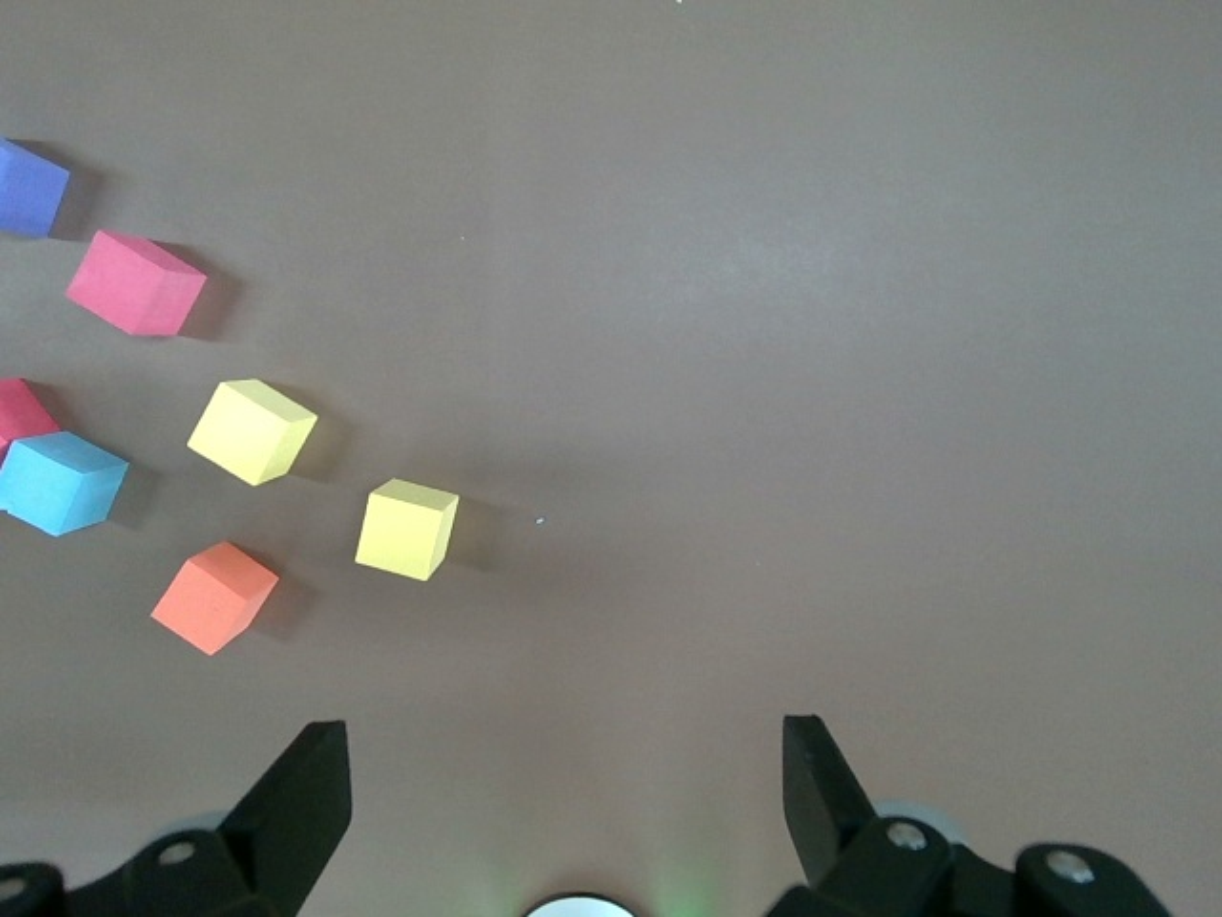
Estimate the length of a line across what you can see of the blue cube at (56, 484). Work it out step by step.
True size ≈ 8.1 cm
Edge pixels: (36, 525), (80, 438)
Size in pixels = √((80 − 36)² + (525 − 438)²) = 97 px
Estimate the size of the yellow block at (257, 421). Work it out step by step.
True size ≈ 7.5 cm
Edge pixels: (227, 471), (276, 391)
Size in pixels = √((276 − 227)² + (471 − 391)²) = 94 px
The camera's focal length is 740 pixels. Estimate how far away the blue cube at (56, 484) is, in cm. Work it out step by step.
Depth = focal length × true size / size in pixels = 740 × 8.1 / 97 = 61.8 cm
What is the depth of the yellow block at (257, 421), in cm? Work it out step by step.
Depth = focal length × true size / size in pixels = 740 × 7.5 / 94 = 59.0 cm
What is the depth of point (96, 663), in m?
0.684
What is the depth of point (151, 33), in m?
0.594
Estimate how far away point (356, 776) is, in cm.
69.6
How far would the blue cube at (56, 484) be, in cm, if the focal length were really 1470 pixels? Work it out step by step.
Depth = focal length × true size / size in pixels = 1470 × 8.1 / 97 = 122.8 cm
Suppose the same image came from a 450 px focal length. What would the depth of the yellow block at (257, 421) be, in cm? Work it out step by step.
Depth = focal length × true size / size in pixels = 450 × 7.5 / 94 = 35.9 cm
